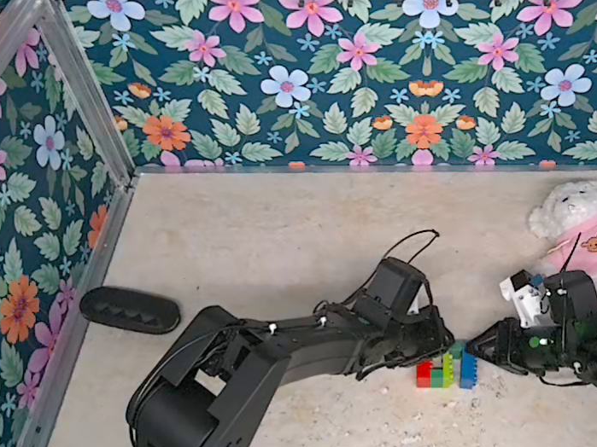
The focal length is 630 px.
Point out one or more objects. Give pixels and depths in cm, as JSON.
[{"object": "black oval case", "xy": [137, 310], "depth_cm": 98.5}]
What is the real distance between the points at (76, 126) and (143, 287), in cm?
32.3
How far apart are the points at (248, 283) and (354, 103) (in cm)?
37.7
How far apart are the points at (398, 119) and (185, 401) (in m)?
0.762
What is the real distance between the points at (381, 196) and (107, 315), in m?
0.512
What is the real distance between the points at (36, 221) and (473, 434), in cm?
75.8
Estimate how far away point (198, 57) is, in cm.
106.6
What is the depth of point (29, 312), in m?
0.972
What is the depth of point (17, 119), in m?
0.940
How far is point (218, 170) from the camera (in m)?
1.258
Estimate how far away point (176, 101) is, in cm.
113.6
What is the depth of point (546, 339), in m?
0.845
